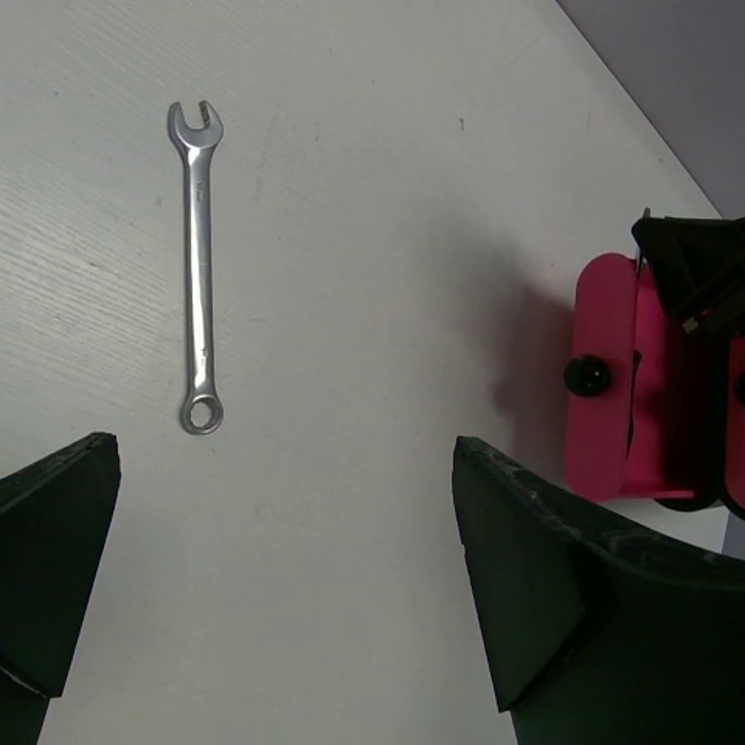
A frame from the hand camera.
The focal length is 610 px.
### Would you say the round black knob @ 587,373 is less than 64 centimetres from the gripper's fingertips? Return a boolean.
True

### How far do the arm's fingertips sit from the wrench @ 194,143? Use centimeters.
I estimate 25.2 centimetres.

